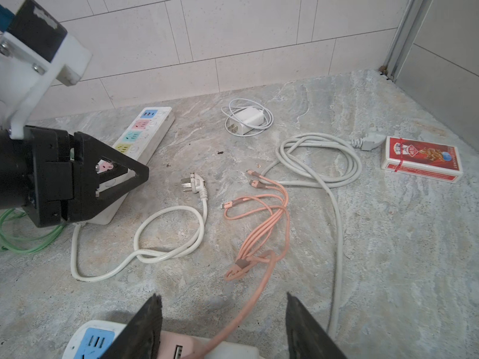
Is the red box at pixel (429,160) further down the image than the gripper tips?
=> no
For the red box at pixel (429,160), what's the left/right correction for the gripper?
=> right by 308 mm
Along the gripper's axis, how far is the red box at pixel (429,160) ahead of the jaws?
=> 220 mm
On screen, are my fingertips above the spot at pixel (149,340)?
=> yes
